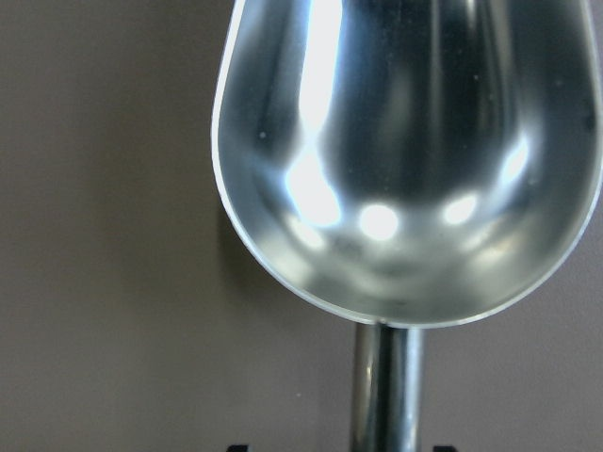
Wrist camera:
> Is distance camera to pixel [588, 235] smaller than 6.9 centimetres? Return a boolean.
False
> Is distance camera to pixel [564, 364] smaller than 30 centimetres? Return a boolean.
True
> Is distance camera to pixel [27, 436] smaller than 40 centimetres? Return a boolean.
True
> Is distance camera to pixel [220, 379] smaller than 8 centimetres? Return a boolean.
False
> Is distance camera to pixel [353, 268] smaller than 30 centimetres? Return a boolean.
True
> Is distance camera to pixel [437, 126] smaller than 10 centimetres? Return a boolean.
False
